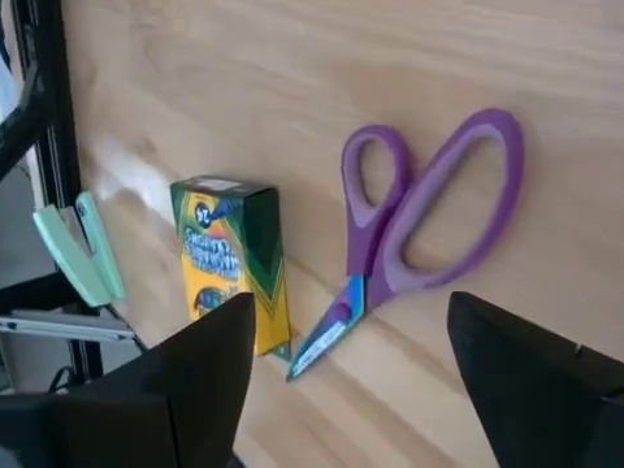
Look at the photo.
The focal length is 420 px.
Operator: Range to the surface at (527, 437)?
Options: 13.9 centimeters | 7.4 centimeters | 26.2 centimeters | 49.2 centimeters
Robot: 7.4 centimeters
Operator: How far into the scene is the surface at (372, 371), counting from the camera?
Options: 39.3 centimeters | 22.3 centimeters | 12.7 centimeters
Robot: 22.3 centimeters
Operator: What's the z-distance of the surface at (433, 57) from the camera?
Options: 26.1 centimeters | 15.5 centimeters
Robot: 15.5 centimeters
